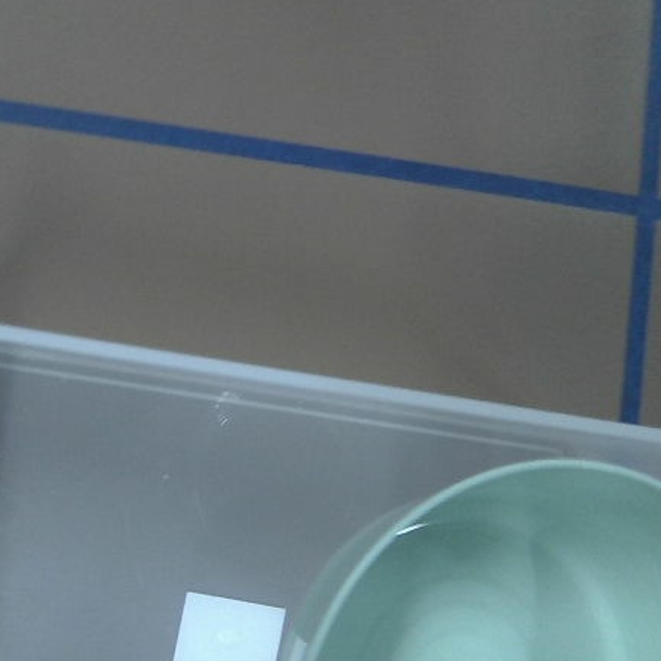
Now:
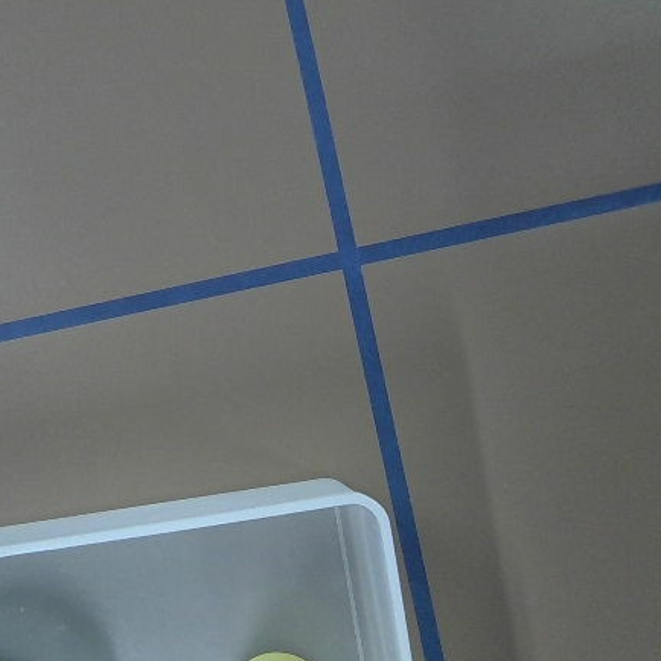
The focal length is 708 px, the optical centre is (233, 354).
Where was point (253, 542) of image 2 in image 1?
[455, 479]
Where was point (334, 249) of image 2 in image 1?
[634, 192]
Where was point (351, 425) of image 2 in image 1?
[594, 383]
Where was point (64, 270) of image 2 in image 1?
[341, 100]
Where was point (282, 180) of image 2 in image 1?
[605, 95]
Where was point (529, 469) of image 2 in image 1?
out of view
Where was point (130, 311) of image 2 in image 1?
[400, 175]
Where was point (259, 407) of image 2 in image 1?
[506, 332]
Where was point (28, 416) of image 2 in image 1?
[243, 254]
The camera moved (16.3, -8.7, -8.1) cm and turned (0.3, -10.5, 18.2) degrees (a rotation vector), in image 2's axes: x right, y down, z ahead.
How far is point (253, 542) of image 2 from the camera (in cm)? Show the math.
Match in image 1: (455, 479)
Lens distortion: small
With the camera's turn undone = (455, 479) rotated by (-0.3, 10.5, -18.2) degrees = (638, 390)
Parallax in x = 638 - 253 = 385 px
Pixels from centre = 638 - 233 = 405 px
Depth = (focal length · move right - pixels from centre · move ahead) / parallax = (708 · 16.3 - 405 · (-8.1)) / 385 = (11540.4 - (-3280.5)) / 385 = 14820.9 / 385 = 38.5 cm
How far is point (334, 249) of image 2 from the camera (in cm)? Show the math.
Match in image 1: (634, 192)
Lens distortion: small
With the camera's turn undone = (634, 192) rotated by (-0.3, 10.5, -18.2) degrees = (740, 22)
Parallax in x = 740 - 334 = 406 px
Pixels from centre = 740 - 233 = 507 px
Depth = (focal length · move right - pixels from centre · move ahead) / parallax = (708 · 16.3 - 507 · (-8.1)) / 406 = (11540.4 - (-4106.7)) / 406 = 15647.1 / 406 = 38.5 cm
